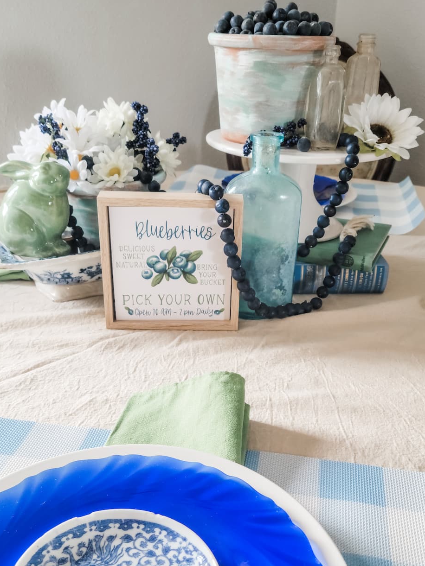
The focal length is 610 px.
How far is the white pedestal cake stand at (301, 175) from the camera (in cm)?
102.6
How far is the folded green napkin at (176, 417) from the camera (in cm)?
65.6
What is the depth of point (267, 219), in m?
0.871
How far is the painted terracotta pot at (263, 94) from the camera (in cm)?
92.8
